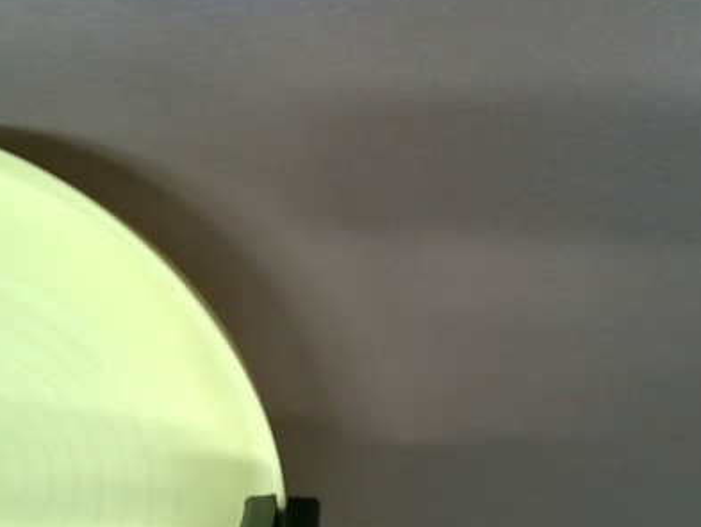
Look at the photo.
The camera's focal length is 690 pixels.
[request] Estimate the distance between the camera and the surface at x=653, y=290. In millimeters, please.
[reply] about 168 millimeters
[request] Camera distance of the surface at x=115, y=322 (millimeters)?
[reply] about 157 millimeters
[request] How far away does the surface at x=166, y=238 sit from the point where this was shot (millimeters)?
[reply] about 168 millimeters
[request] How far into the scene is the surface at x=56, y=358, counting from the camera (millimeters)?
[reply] about 161 millimeters
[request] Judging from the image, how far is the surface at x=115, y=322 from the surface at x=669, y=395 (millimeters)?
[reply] about 137 millimeters
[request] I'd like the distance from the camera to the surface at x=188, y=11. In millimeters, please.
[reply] about 154 millimeters
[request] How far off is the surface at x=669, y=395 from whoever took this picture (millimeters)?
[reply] about 175 millimeters
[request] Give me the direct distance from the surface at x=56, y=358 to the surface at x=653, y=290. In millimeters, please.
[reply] about 144 millimeters
